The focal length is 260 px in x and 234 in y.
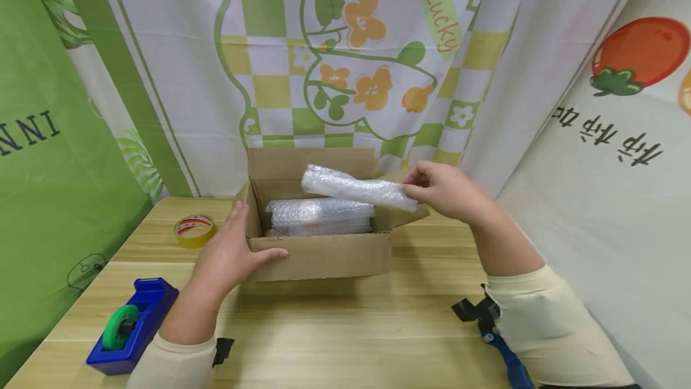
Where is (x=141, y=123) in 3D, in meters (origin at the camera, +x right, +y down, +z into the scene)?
(-0.464, -0.181, 0.604)

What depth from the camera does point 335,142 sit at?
2.108 ft

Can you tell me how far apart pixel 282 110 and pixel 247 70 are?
10.7 cm

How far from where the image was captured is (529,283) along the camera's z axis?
0.292 metres

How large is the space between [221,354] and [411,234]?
0.497 meters

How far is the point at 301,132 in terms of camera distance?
2.022ft

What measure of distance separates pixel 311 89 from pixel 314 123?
0.079 meters

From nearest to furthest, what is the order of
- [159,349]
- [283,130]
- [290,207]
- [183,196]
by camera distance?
[159,349]
[290,207]
[283,130]
[183,196]

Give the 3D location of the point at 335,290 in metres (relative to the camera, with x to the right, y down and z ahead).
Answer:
(-0.013, 0.225, 0.549)

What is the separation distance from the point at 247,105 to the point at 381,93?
0.290 m

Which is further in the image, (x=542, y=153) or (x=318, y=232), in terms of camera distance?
(x=542, y=153)

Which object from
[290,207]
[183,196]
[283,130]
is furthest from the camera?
[183,196]

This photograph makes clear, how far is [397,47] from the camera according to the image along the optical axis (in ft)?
1.665

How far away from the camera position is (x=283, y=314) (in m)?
0.501

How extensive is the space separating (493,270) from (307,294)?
357mm

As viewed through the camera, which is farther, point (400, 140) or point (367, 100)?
point (400, 140)

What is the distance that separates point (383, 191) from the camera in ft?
1.343

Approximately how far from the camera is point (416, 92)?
0.545 metres

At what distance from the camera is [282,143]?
0.625 m

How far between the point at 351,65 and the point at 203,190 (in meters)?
0.550

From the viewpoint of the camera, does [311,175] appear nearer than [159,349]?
No

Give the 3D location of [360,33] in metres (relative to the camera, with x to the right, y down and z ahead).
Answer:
(0.035, -0.323, 0.472)

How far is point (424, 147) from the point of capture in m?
0.680
